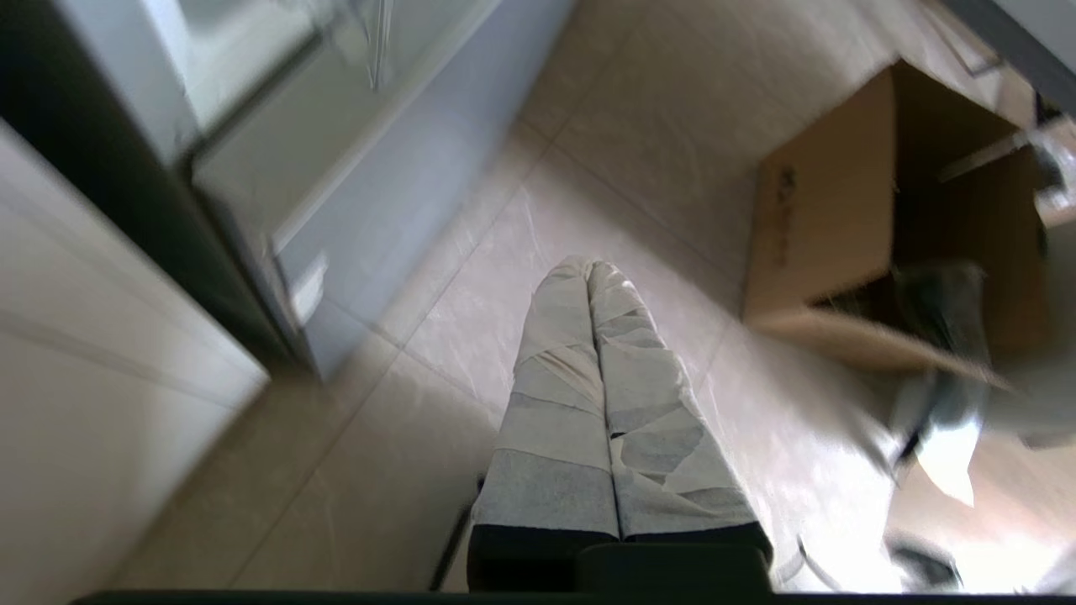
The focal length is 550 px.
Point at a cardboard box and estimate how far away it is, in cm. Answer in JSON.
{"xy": [857, 211], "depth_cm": 107.2}
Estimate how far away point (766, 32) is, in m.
1.653
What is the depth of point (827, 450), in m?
1.344
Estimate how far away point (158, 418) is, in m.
0.515
